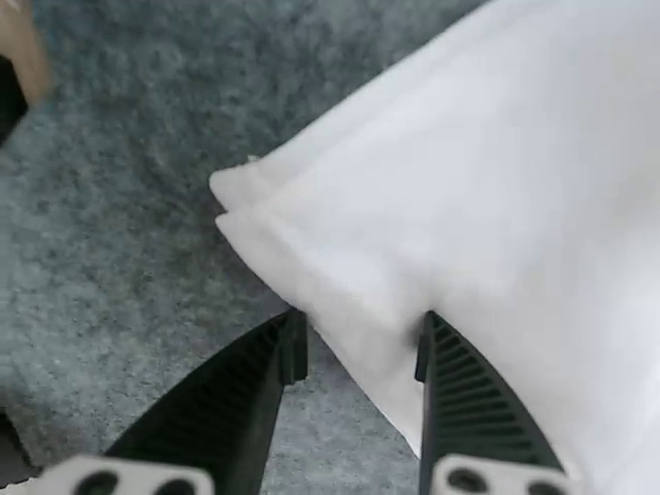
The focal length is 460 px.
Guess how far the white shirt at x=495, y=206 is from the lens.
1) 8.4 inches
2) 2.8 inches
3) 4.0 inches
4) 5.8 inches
3
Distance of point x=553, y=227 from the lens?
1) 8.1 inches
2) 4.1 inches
2
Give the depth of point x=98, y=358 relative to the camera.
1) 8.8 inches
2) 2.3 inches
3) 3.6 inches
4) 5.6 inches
4
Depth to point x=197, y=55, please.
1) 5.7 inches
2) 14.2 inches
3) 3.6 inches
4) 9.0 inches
3
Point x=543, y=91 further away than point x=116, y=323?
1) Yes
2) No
2
